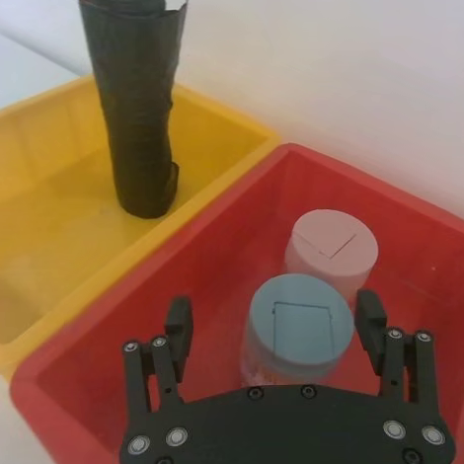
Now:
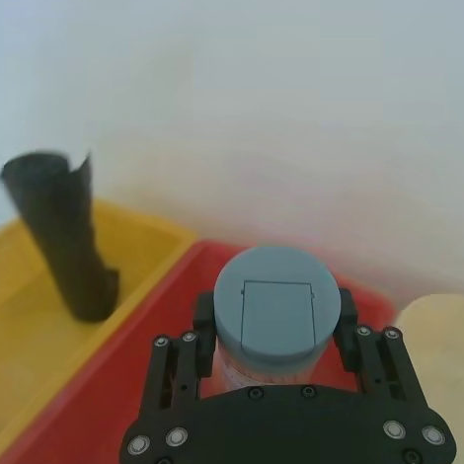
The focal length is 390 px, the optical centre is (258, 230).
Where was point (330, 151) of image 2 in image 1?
out of view
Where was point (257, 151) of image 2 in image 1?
[382, 43]
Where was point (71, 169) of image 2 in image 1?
[167, 8]
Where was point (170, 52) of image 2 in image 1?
out of view
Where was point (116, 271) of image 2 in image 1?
[176, 168]
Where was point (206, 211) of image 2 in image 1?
[290, 117]
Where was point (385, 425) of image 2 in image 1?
on the gripper
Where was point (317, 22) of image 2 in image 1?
out of view
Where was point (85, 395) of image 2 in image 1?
[149, 288]
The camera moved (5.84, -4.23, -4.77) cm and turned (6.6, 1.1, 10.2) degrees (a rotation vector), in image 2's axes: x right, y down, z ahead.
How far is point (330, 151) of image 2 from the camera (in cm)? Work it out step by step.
Match in image 1: out of view, so can't triangulate
Depth by eye ≈ 29.0 cm
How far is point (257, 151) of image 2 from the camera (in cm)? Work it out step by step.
Match in image 1: (382, 43)
Lens distortion: small
With the camera's turn undone = (382, 43) rotated by (-6.6, -1.1, -10.2) degrees = (339, 79)
Parallax in x = 339 - 257 = 82 px
Pixels from centre = 339 - 258 = 81 px
Depth = (focal length × move right - pixels from centre × move ahead) / parallax = (390 × 5.84 - 81 × (-4.77)) / 82 = (2277.6 - (-386.37)) / 82 = 2663.97 / 82 = 32.5 cm
